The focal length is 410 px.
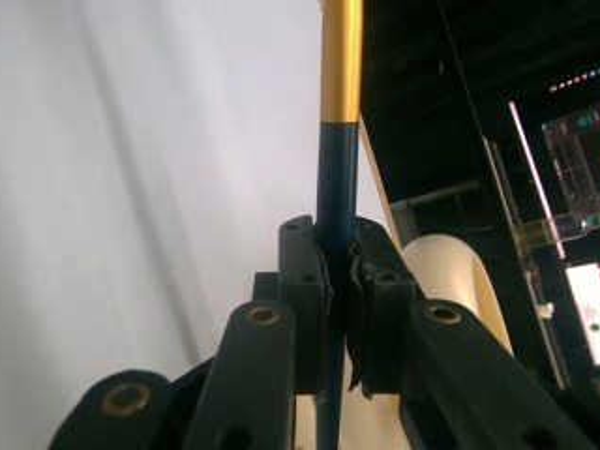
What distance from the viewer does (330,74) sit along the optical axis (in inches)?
3.33

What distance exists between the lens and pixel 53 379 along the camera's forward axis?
4.45 inches

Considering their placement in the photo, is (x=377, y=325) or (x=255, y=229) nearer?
(x=377, y=325)

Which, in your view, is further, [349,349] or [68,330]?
[68,330]

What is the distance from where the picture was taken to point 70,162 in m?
0.14

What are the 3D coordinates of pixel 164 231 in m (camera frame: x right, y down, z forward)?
(-0.055, 0.003, 0.163)

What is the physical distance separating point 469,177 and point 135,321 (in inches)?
64.23

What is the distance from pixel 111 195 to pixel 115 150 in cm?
1.9

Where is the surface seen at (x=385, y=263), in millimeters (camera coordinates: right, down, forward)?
(17, 8, 83)

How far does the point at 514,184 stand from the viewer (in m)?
1.59

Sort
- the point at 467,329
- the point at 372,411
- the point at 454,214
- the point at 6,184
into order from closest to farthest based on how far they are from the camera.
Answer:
the point at 467,329
the point at 6,184
the point at 372,411
the point at 454,214

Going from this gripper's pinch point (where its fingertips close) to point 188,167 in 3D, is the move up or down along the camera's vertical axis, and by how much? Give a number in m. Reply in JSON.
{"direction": "up", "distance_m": 0.033}

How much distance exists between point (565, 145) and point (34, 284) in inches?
68.59

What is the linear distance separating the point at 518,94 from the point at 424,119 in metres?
0.46

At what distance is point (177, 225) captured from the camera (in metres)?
0.17

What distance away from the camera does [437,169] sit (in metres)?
1.79

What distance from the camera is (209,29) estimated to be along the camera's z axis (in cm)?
23.1

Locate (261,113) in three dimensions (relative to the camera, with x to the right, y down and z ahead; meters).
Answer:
(-0.024, -0.071, 0.259)

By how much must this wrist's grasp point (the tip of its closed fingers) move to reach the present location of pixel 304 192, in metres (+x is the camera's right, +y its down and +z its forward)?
(-0.004, -0.029, 0.170)

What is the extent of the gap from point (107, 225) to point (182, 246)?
0.04 meters

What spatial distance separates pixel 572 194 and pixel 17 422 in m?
1.74

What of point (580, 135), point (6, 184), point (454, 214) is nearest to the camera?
point (6, 184)

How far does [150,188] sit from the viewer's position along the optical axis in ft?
0.53

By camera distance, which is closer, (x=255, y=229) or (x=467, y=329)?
(x=467, y=329)

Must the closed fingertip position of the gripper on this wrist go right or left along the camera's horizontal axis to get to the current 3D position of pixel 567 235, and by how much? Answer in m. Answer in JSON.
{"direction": "right", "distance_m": 0.768}

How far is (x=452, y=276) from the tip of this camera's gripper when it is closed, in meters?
0.07

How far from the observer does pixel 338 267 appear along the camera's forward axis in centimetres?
9.3
